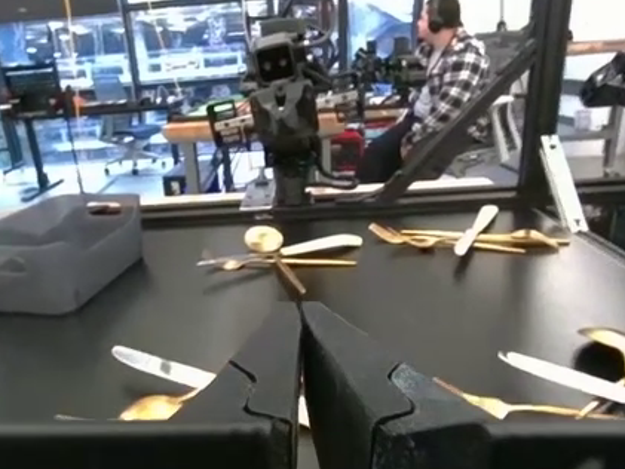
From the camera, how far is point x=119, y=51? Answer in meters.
3.94 m
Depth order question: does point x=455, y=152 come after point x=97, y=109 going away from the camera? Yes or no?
No
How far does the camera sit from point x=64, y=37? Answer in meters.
3.85 m
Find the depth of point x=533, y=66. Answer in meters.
0.71 m
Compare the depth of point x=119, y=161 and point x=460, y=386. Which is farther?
Point x=119, y=161
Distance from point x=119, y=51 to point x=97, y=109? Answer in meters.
0.53 m
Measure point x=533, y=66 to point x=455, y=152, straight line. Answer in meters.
0.15 m
